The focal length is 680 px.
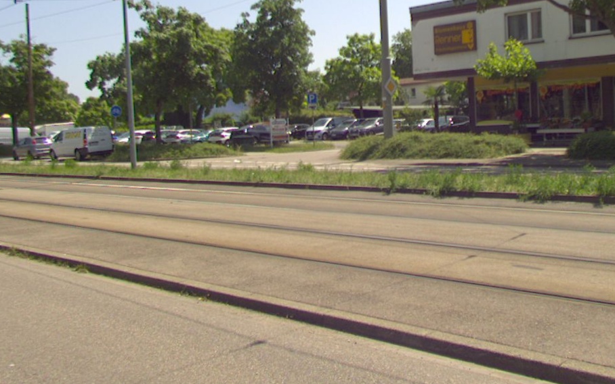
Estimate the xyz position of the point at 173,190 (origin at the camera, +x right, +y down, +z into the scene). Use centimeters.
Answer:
(-343, -7, 1799)

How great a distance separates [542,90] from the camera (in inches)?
1224

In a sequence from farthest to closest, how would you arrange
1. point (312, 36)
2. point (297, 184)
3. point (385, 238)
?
point (312, 36) > point (297, 184) > point (385, 238)

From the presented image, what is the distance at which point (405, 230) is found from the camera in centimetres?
914

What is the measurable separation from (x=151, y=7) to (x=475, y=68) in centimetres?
2248

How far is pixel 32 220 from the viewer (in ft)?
42.5

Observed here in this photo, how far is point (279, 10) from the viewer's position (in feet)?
133

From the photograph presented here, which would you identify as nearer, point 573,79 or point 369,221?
point 369,221

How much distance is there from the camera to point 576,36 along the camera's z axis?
91.0 ft

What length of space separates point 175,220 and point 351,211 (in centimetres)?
306

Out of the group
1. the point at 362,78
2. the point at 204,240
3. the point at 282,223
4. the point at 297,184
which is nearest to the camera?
the point at 204,240

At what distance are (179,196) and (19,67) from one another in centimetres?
4238

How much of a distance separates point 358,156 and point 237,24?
55.5 ft

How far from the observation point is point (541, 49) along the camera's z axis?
94.7 feet

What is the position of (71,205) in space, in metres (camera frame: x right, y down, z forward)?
(-5.13, 0.27, 15.35)

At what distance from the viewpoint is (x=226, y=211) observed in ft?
41.0

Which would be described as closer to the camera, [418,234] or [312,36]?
[418,234]

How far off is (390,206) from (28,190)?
42.9 ft

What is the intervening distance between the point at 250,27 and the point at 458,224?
35432 millimetres

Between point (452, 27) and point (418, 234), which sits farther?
point (452, 27)

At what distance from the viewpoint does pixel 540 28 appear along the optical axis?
28846 millimetres

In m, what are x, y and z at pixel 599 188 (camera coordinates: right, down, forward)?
(4.64, -0.04, 10.44)

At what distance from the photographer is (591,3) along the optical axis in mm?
21628
